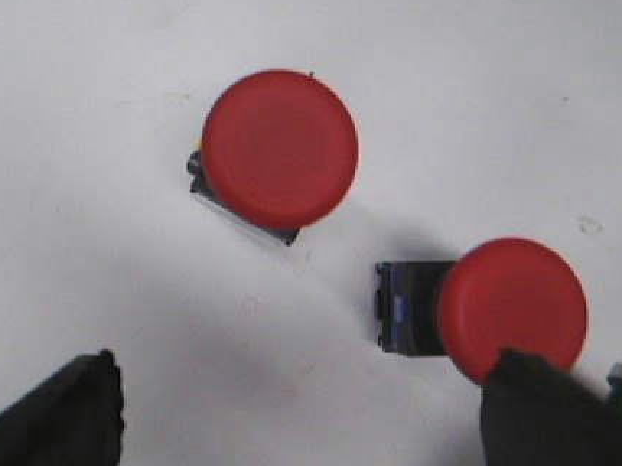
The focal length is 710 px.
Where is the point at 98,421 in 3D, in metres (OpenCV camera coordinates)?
(-0.034, 0.030, 0.113)

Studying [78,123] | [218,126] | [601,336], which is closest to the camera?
[218,126]

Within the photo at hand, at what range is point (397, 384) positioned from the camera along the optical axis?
0.812 ft

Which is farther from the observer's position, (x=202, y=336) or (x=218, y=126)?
(x=202, y=336)

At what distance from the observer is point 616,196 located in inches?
10.45

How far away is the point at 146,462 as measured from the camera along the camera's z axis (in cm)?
23.2

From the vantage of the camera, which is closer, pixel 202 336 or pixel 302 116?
pixel 302 116

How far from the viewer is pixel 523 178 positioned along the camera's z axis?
0.853ft

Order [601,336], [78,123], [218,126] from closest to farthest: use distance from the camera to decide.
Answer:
[218,126]
[78,123]
[601,336]

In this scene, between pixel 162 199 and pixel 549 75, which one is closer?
pixel 162 199

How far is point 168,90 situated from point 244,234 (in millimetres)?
56

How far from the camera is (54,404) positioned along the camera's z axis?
0.098 metres

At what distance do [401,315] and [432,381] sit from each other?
4.4cm

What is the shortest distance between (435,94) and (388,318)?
0.277 ft

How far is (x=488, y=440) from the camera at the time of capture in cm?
12.1

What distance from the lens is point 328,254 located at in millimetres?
247

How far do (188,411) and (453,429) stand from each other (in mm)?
93

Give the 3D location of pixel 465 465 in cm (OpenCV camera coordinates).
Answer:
(5.4, 8.1, 24.9)

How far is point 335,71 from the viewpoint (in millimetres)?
252

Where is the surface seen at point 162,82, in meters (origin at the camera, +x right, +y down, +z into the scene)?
(-0.051, -0.051, 0.241)

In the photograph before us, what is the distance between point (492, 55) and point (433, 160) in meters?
0.046

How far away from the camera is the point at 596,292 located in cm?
26.1

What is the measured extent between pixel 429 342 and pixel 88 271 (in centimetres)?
11.2
